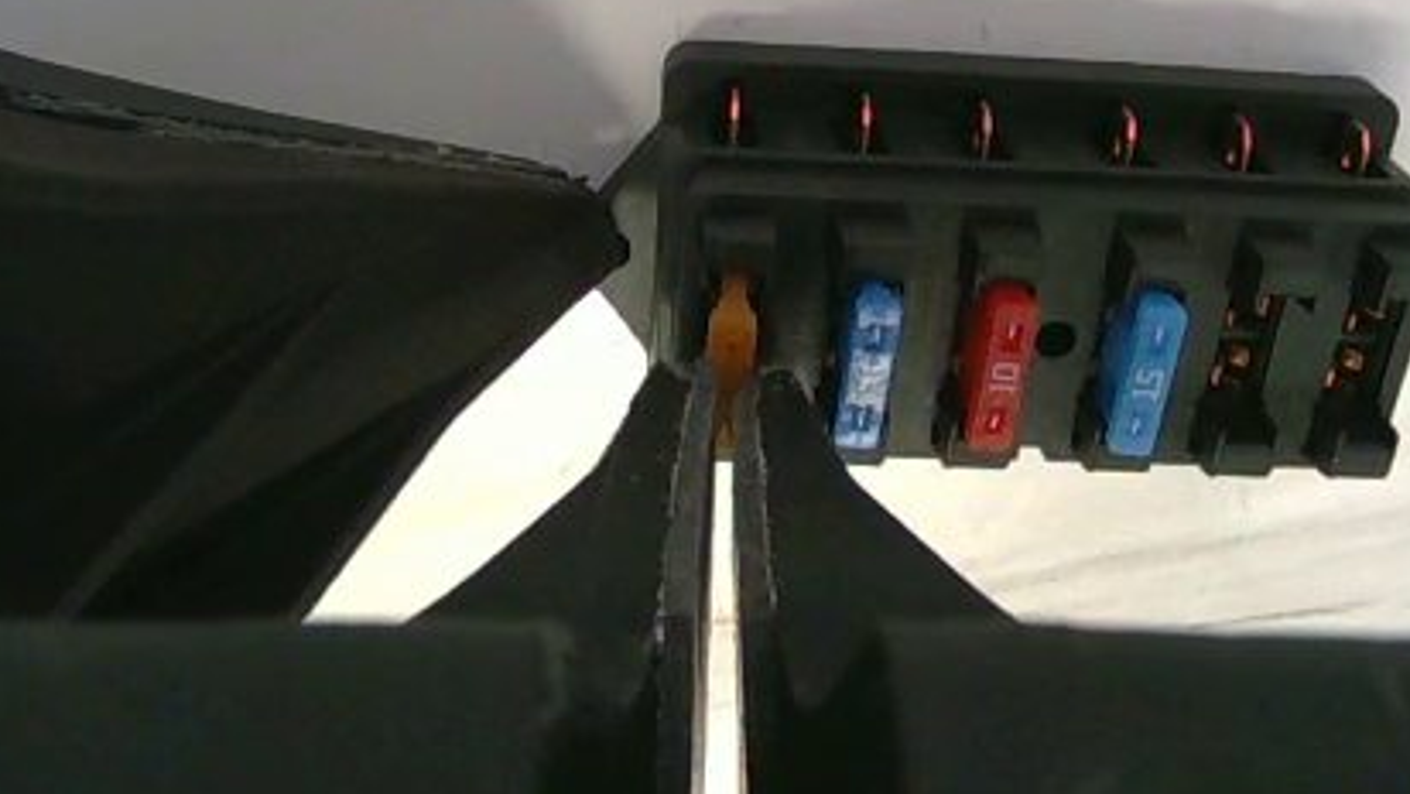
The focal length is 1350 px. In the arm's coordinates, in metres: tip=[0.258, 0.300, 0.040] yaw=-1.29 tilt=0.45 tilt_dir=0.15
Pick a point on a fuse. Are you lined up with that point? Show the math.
Fuse: pixel (1001, 319)
Going straight down, the gripper lands at: (695, 340)
Gap right in the image: about 0.034 m
Gap up in the image: about 0.009 m
Image right, in the arm's axes = (cos(yaw), sin(yaw)) = (cos(-1.29), sin(-1.29)) = (0.277, -0.961)
Image up, in the arm's axes = (-sin(yaw), cos(yaw)) = (0.961, 0.277)
Move = gap right * image right + gap up * image up = 0.034 * (0.277, -0.961) + 0.009 * (0.961, 0.277) = (0.018, -0.030) m
New position = tip + move = (0.258, 0.300) + (0.018, -0.030) = (0.276, 0.270) m
Length of the move = sqrt(0.018^2 + (-0.030)^2) = 0.035 m
Lined up (within 0.02 m)? 0.035 >= 0.02, so no
